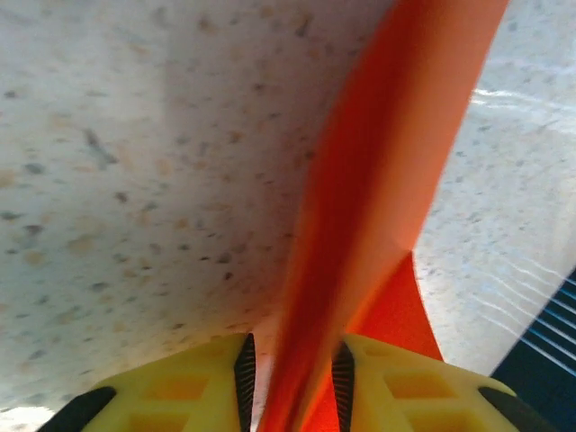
- Must the jaws be moved left so they line up with the long strip seen at column 392, row 125?
A: No
B: Yes
- A
- If we only count the gripper's forward direction, how far is the long strip seen at column 392, row 125 from the fingertips, in cm?
- 2.6 cm
